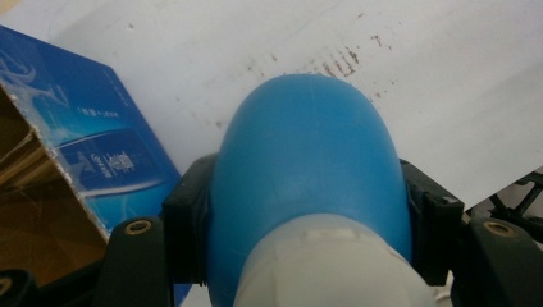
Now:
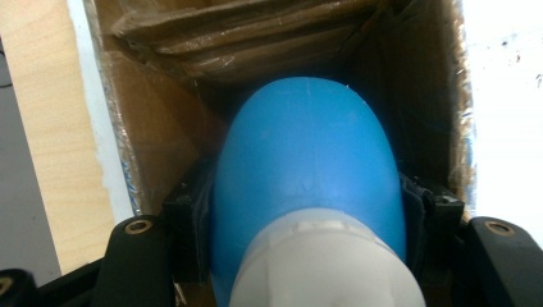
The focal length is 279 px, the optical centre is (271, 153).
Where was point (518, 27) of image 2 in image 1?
[253, 55]
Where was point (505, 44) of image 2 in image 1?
[250, 68]
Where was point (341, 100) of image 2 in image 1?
moved
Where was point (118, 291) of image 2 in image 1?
on the gripper
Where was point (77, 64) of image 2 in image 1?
out of view
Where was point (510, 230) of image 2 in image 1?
on the gripper
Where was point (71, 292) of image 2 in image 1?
on the gripper
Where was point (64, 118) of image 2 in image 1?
out of view
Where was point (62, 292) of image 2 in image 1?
on the gripper
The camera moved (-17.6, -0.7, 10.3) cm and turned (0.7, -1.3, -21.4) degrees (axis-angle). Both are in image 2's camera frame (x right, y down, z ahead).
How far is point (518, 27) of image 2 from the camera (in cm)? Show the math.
Match in image 1: (253, 55)
Lens distortion: small
Without the rotation = (253, 55) rotated by (-0.7, 1.3, 21.4) degrees = (295, 60)
Parallax in x = 295 - 518 = -223 px
Pixels from centre = 295 - 271 = 24 px
Depth = (focal length · move right - pixels from centre · move ahead) / parallax = (279 · (-17.6) - 24 · 10.3) / (-223) = (-4910.4 - 247.2) / (-223) = -5157.6 / (-223) = 23.1 cm
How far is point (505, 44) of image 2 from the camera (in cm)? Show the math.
Match in image 1: (250, 68)
Lens distortion: small
Without the rotation = (250, 68) rotated by (-0.7, 1.3, 21.4) degrees = (288, 71)
Parallax in x = 288 - 505 = -217 px
Pixels from centre = 288 - 271 = 17 px
Depth = (focal length · move right - pixels from centre · move ahead) / parallax = (279 · (-17.6) - 17 · 10.3) / (-217) = (-4910.4 - 175.1) / (-217) = -5085.5 / (-217) = 23.4 cm
